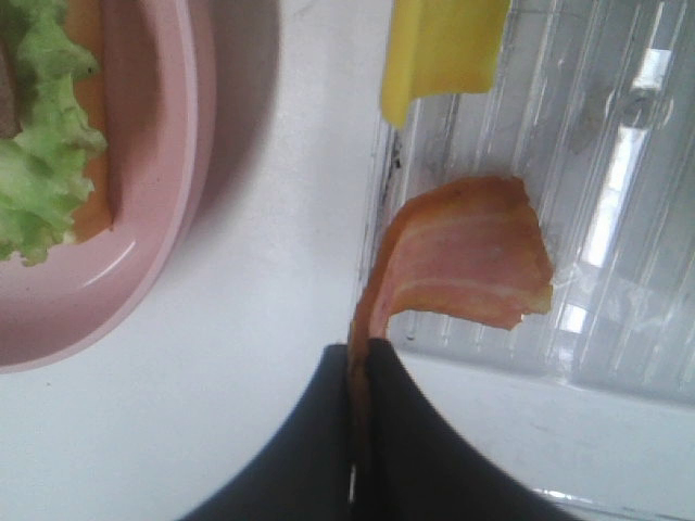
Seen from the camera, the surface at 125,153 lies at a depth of 173 millimetres.
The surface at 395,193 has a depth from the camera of 172 millimetres.
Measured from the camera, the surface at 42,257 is 172 millimetres away.
